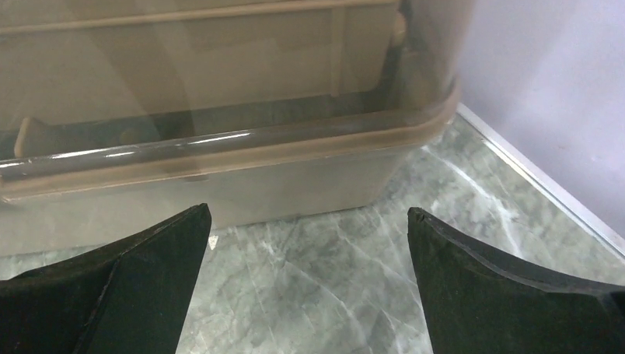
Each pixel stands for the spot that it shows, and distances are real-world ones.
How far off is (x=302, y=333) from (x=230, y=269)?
0.058m

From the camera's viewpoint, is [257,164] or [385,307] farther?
[385,307]

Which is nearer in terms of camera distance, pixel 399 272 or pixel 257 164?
pixel 257 164

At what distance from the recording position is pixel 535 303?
0.196 feet

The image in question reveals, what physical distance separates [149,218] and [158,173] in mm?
66

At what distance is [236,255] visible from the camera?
8.47 inches

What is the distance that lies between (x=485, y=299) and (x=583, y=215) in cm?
20.6

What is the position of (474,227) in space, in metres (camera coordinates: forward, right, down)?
(0.219, 0.106, 0.033)

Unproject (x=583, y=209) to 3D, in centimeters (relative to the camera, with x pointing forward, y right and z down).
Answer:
(22.9, 18.9, 2.3)

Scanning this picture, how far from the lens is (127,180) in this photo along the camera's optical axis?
0.407 ft

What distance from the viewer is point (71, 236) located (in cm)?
19.4

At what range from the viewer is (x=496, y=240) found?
0.705 feet

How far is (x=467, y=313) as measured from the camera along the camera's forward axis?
3.44 inches

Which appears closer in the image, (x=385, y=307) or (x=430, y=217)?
(x=430, y=217)

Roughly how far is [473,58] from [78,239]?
0.305 metres

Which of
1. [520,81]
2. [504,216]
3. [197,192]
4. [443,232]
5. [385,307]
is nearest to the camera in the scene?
[443,232]

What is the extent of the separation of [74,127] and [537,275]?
15.3 cm

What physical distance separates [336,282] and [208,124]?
0.124 m

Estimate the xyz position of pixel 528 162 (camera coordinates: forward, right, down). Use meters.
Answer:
(0.249, 0.163, -0.011)

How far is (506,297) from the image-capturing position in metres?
0.069

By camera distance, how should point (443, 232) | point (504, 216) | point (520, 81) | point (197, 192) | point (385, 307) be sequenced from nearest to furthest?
point (443, 232) → point (197, 192) → point (385, 307) → point (504, 216) → point (520, 81)

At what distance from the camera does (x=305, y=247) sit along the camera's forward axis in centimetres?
21.7

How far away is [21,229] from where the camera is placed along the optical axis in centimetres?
16.9
